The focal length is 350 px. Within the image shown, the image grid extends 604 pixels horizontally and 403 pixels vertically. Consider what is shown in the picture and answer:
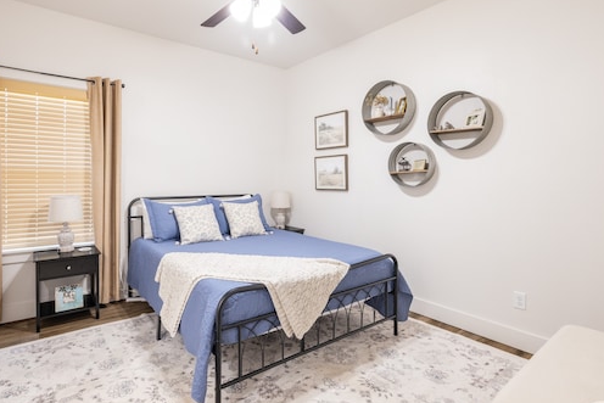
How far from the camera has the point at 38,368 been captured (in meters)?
2.33

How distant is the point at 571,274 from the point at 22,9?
4.99 metres

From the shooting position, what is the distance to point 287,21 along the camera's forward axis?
2.58 m

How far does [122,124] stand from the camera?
140 inches

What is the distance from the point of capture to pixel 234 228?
3640 mm

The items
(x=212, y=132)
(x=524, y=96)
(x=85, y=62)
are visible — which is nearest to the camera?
(x=524, y=96)

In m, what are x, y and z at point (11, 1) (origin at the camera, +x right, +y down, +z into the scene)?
(-2.59, -1.78, 2.89)

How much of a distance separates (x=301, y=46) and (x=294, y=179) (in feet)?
5.63

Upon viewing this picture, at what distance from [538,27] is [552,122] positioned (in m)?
0.72

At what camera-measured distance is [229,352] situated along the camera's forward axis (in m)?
2.61

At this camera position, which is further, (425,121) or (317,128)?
(317,128)

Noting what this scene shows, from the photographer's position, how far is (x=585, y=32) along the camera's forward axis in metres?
2.51

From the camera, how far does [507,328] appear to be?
2.95 m

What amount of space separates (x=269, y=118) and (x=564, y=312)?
3711 mm

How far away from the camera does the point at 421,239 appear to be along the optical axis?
3486 millimetres

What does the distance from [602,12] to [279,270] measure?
9.02 feet

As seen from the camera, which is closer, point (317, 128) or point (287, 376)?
point (287, 376)

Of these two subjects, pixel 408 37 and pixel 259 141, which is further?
pixel 259 141

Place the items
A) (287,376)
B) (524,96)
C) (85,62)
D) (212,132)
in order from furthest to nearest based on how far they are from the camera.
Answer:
1. (212,132)
2. (85,62)
3. (524,96)
4. (287,376)

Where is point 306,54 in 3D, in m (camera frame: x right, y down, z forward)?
(0.04, -1.87, 4.39)

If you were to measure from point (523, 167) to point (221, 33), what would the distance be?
313 cm

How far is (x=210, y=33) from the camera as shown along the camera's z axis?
3687 mm

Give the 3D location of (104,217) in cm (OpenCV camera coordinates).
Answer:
(-197, 15, 335)
